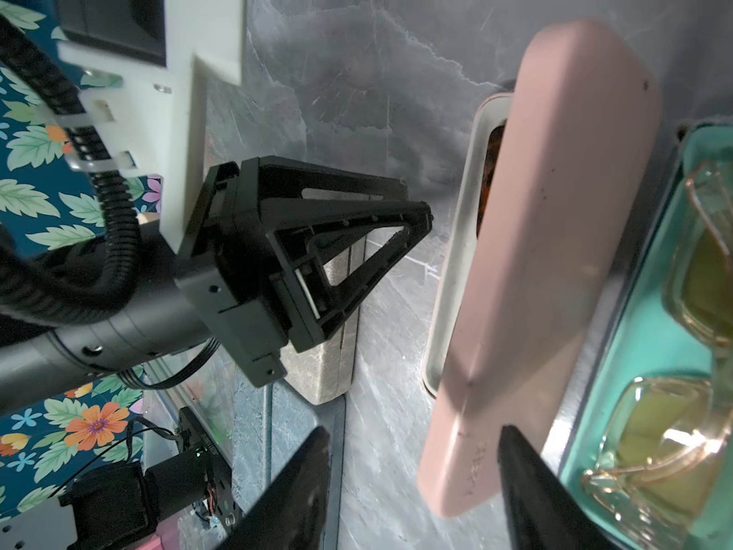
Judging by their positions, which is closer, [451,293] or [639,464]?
[639,464]

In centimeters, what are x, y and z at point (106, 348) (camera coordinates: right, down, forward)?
(-10.2, 2.7, 13.5)

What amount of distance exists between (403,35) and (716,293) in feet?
0.698

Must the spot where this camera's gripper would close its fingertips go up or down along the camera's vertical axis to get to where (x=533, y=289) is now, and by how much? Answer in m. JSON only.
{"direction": "up", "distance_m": 0.045}

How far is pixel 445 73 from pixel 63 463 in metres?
0.911

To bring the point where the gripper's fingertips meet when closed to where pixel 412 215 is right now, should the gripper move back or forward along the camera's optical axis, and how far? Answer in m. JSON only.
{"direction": "forward", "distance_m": 0.053}

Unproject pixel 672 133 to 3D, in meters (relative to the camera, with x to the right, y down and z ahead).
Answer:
(0.128, -0.055, 0.113)

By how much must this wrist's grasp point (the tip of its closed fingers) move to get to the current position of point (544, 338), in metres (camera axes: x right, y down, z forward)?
(0.055, -0.027, 0.014)

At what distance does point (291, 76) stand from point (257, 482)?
35.7 centimetres

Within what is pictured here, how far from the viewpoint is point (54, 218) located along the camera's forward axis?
0.531m

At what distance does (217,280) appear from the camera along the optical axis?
0.109 m

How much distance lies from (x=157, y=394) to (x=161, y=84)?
2.227ft

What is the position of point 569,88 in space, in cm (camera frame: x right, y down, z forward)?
(5.4, -4.6, 7.5)

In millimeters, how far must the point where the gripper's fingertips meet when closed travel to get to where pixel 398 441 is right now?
150

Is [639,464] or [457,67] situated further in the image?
[457,67]

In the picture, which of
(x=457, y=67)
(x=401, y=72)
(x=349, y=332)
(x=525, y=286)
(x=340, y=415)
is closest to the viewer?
(x=525, y=286)

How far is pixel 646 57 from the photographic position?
0.118 m

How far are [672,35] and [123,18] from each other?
0.637 feet

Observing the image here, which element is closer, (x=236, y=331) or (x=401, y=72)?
(x=236, y=331)

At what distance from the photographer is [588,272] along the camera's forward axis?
109 millimetres

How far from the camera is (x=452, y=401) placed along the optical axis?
10.4 cm

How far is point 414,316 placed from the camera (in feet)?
0.692

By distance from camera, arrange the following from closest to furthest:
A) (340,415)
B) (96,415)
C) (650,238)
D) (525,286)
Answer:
(525,286) → (650,238) → (340,415) → (96,415)

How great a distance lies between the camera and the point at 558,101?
0.076m

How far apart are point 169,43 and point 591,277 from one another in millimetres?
157

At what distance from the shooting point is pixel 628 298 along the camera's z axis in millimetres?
121

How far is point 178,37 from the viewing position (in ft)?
0.301
